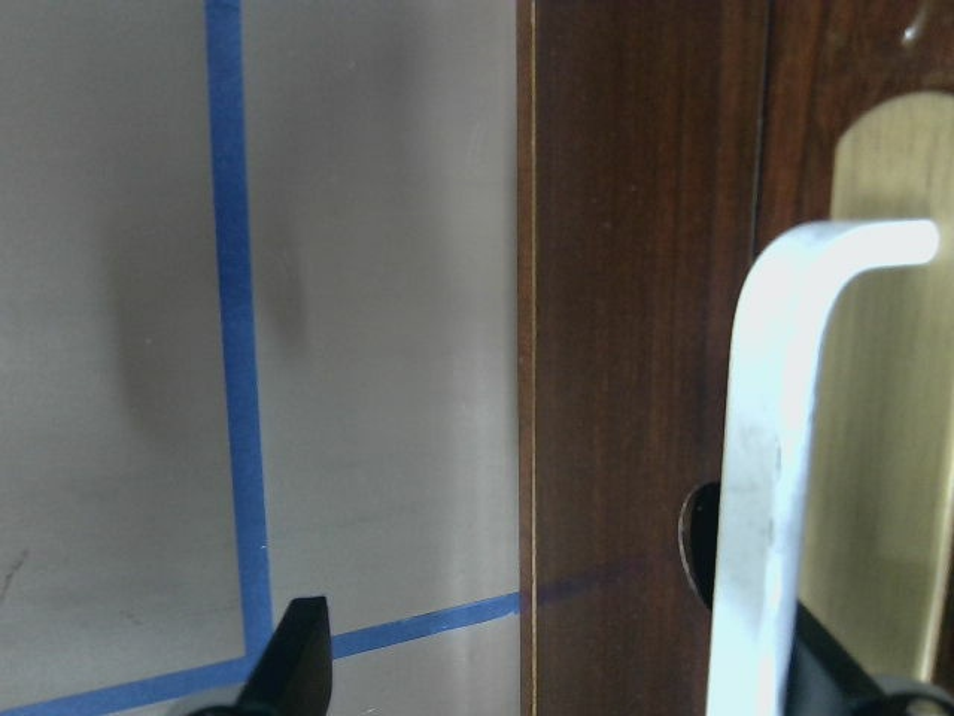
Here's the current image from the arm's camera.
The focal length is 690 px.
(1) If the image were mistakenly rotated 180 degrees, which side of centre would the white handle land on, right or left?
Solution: left
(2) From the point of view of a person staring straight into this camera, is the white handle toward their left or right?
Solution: left
